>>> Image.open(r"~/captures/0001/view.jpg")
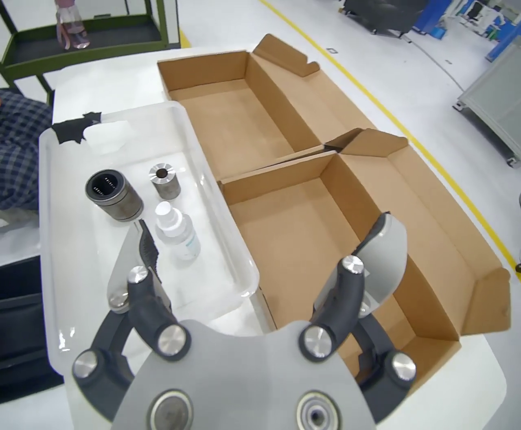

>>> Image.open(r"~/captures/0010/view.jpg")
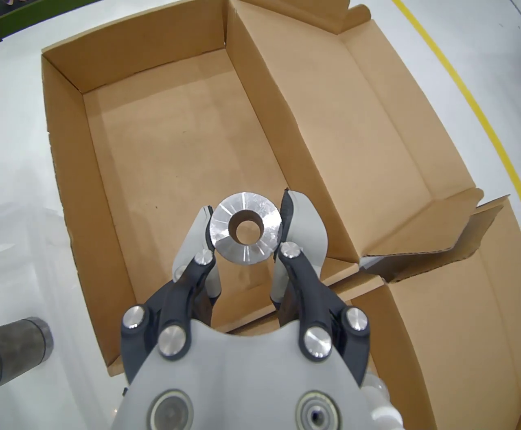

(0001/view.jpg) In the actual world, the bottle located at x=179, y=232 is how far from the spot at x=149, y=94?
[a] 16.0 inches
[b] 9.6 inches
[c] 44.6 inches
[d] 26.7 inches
[a]
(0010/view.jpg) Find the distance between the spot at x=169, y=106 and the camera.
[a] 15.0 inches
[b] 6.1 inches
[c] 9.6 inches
[c]
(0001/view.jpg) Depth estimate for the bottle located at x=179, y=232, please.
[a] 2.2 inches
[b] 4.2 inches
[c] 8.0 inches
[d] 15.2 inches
[c]
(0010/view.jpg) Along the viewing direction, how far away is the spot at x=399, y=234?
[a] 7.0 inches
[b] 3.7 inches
[a]
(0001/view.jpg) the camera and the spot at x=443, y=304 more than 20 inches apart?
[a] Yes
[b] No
[b]
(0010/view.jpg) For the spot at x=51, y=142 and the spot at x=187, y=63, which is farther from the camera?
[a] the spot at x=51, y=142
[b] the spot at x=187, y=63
[b]
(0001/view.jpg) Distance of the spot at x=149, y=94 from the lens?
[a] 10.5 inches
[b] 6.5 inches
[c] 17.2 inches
[c]
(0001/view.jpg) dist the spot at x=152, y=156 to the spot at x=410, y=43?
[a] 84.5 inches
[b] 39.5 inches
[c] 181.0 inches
[c]
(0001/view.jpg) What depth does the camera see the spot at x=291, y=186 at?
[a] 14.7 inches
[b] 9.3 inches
[a]
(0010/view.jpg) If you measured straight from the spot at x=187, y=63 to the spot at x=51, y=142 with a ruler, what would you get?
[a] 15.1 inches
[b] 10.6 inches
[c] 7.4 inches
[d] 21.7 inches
[c]
